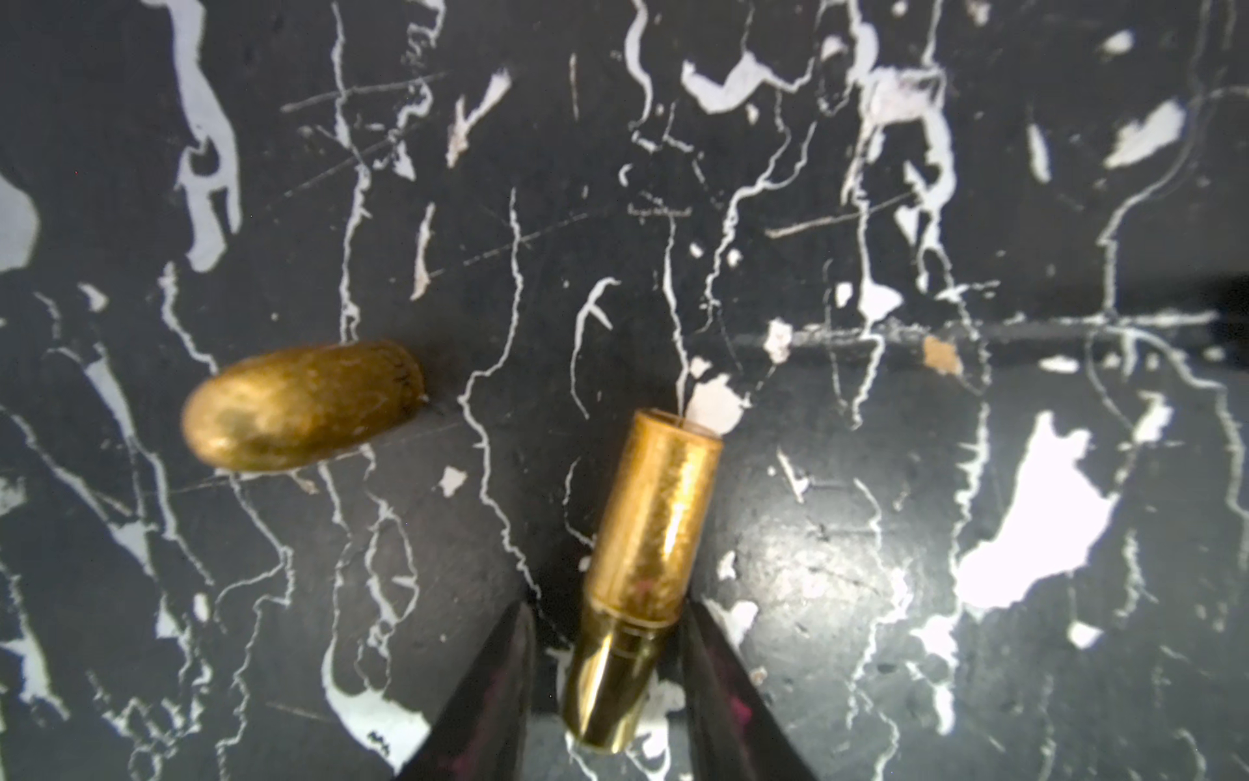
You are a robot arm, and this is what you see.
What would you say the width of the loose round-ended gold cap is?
0.017 meters.

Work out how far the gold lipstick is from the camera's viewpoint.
0.078 meters.

